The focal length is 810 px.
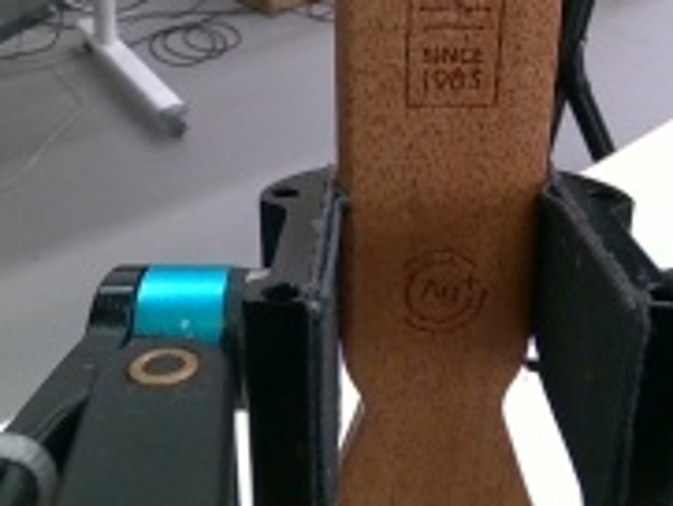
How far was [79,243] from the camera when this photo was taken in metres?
1.531

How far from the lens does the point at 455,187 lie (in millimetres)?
92

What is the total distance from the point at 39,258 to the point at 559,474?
4.009ft

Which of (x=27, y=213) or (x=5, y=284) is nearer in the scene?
(x=5, y=284)

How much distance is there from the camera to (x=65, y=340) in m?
1.357

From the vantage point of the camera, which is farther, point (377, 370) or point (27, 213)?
point (27, 213)

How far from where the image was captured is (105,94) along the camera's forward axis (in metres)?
1.930

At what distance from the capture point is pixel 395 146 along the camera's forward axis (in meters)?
0.092

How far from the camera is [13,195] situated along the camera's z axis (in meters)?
1.618

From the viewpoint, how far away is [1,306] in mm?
1400

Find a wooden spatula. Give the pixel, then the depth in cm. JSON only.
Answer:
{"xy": [436, 128], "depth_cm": 9.1}

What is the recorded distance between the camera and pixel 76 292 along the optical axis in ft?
4.720

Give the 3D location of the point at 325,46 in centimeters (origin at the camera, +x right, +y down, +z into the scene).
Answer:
(-3.0, -57.6, 221.9)

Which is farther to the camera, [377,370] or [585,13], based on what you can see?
[585,13]

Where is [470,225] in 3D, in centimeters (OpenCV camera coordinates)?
(1.5, -0.3, 9.2)

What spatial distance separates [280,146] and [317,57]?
447 mm
